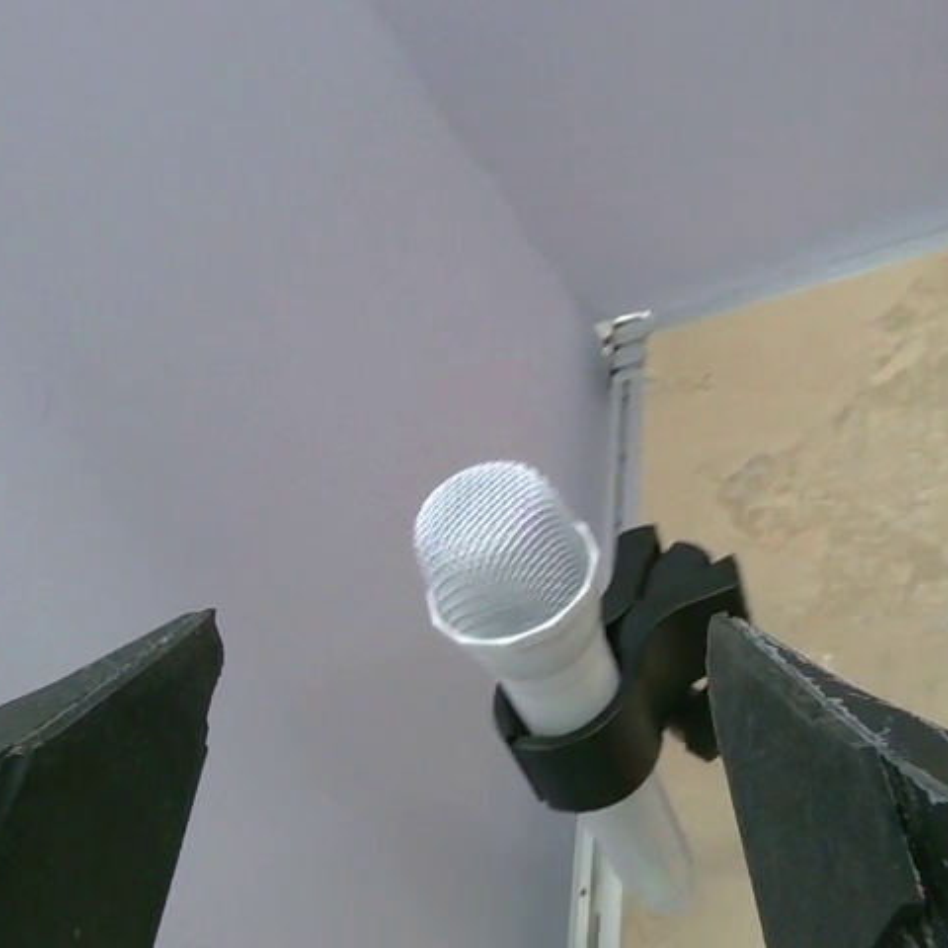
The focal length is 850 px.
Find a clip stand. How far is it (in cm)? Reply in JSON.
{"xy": [585, 769], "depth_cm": 26.8}
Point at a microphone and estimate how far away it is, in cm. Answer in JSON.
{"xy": [504, 548], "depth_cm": 21.8}
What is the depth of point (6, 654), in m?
0.321
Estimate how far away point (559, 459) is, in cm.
74.0
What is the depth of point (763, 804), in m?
0.112
